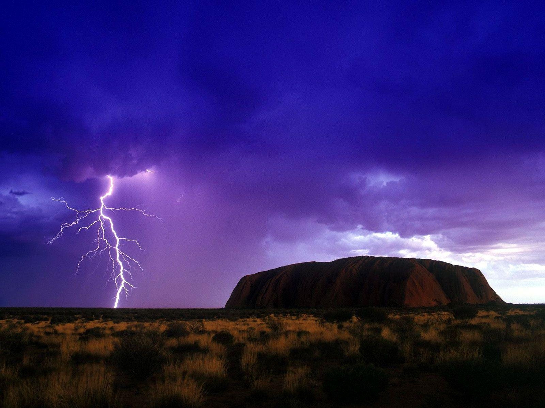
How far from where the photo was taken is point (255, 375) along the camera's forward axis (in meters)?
8.26

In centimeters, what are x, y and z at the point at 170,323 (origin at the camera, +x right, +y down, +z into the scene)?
(-684, 803, 2183)

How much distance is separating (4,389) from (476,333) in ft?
52.6

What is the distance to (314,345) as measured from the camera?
1342cm

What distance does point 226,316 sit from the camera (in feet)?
133

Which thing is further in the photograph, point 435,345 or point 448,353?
point 435,345

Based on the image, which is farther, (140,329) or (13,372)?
(140,329)

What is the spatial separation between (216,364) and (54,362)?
5337mm

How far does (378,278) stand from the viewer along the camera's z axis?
7938 cm

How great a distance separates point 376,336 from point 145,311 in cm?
5701

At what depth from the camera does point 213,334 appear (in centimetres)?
1677

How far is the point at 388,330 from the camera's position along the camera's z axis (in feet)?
53.4

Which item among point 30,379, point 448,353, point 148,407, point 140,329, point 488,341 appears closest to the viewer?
point 148,407

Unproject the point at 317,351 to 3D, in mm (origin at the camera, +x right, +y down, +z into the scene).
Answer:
(1607, 5297, 11680)

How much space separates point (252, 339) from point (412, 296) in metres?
66.1

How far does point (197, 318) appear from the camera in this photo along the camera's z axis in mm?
35938

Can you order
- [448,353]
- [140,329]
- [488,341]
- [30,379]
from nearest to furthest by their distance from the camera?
1. [30,379]
2. [448,353]
3. [488,341]
4. [140,329]

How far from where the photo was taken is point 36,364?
31.8ft

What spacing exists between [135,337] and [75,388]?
10.5 ft

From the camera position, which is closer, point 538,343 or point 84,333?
point 538,343

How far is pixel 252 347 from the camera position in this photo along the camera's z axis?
465 inches

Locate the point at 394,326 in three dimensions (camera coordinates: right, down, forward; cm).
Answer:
(683, 687, 1817)

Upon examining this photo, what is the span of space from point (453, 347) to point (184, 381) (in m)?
8.73
